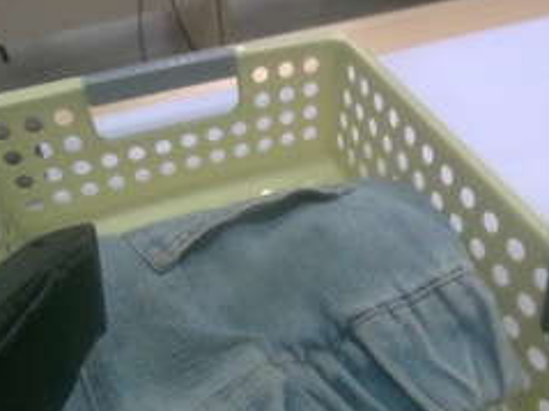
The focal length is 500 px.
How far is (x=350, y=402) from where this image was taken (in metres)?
0.16

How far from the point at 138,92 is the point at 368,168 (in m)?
0.13

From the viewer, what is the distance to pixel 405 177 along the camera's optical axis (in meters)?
0.24

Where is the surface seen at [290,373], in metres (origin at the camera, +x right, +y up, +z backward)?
(0.005, -0.056, -0.167)

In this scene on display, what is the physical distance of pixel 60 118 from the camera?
0.818 feet

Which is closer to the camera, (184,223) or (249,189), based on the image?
(184,223)

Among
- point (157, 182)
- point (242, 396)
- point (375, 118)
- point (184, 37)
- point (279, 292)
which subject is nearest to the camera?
point (242, 396)

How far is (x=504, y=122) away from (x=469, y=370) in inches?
9.61

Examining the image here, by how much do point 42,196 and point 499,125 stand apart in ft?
0.99

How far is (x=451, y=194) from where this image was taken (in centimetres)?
21.6

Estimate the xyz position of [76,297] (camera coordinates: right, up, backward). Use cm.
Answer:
(-3.3, -1.5, -8.3)

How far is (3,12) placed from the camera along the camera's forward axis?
1.20 meters

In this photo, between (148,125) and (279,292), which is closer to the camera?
(279,292)

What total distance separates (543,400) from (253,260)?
124 millimetres

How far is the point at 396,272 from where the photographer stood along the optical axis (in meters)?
0.19

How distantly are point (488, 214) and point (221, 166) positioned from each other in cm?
15.8

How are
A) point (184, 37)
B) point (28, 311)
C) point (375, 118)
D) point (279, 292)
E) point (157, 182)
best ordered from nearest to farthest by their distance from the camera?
point (28, 311)
point (279, 292)
point (375, 118)
point (157, 182)
point (184, 37)

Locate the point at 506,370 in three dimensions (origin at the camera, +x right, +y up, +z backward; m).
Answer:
(0.077, -0.055, -0.163)

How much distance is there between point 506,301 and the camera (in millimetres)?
198

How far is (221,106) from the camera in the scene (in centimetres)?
30.9

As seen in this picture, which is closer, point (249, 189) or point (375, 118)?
point (375, 118)

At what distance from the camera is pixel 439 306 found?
0.18 m

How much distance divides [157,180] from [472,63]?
278mm
